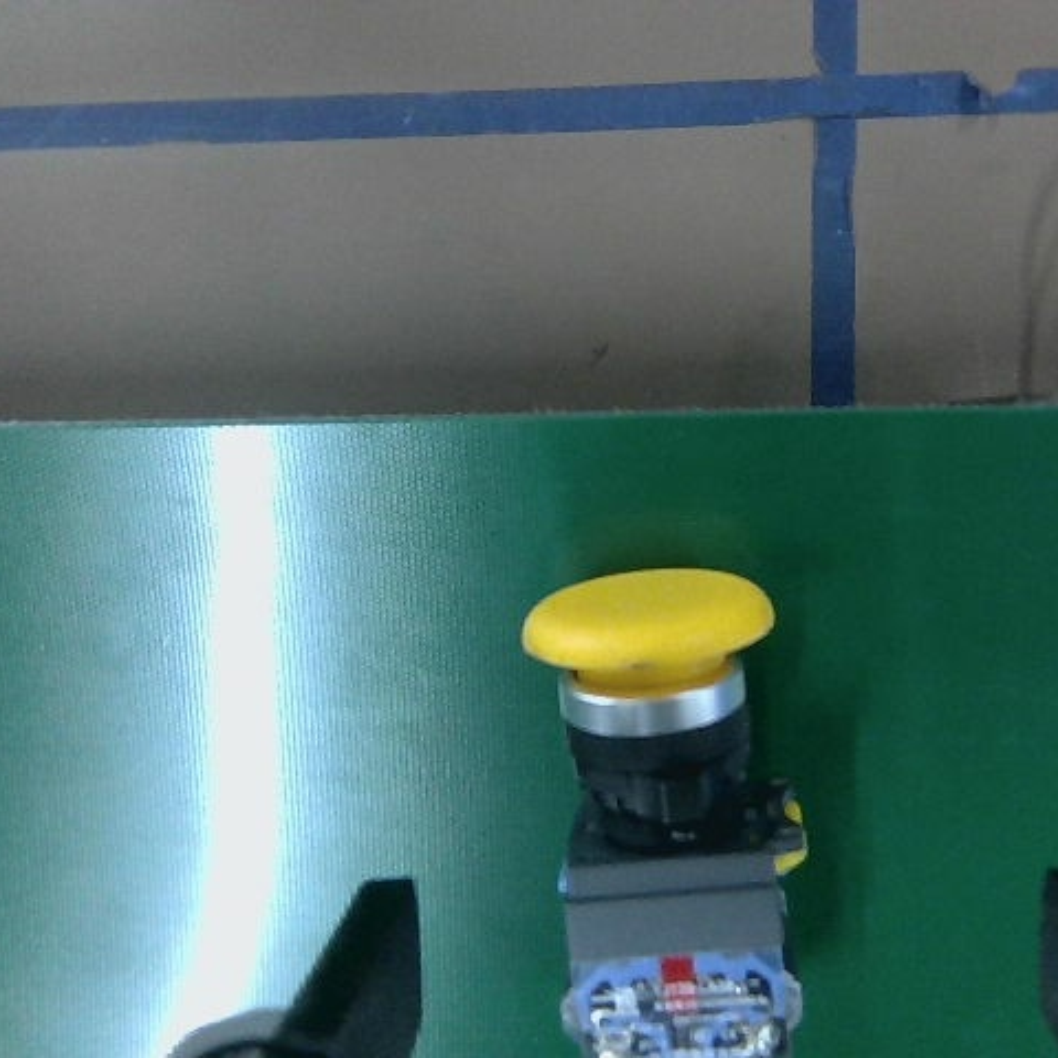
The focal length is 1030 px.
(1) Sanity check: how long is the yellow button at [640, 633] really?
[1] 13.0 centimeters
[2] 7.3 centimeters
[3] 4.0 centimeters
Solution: 3
